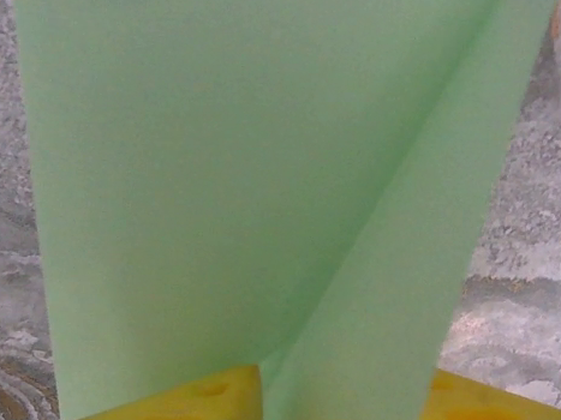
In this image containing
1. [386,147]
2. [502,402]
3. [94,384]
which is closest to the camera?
[502,402]

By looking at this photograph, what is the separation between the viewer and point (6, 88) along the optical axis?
10.0cm

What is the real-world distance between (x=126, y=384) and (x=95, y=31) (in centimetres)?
7.8

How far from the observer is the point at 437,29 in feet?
0.274

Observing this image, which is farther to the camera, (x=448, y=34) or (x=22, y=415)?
(x=22, y=415)

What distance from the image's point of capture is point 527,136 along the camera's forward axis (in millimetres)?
91

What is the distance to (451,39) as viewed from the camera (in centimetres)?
8.4

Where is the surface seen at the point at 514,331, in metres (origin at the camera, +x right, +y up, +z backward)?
(0.053, -0.028, -0.102)

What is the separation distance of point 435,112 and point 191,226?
0.177 ft

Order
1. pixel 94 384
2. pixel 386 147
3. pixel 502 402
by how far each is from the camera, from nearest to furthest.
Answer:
1. pixel 502 402
2. pixel 386 147
3. pixel 94 384

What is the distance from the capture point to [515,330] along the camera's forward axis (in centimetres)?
10.2

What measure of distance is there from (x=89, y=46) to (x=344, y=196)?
0.058 meters

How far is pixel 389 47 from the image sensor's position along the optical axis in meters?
0.085

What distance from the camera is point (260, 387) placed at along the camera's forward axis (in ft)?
0.294

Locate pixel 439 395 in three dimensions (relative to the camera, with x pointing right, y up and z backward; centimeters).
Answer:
(2.5, -3.0, -7.3)

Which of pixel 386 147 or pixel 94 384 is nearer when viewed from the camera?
pixel 386 147

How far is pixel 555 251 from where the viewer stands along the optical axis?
97mm

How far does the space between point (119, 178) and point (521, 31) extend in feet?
0.277

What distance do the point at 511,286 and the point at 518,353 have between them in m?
0.017

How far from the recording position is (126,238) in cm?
10.2

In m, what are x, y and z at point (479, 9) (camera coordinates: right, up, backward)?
(0.037, 0.038, -0.084)

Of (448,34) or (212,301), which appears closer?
(448,34)
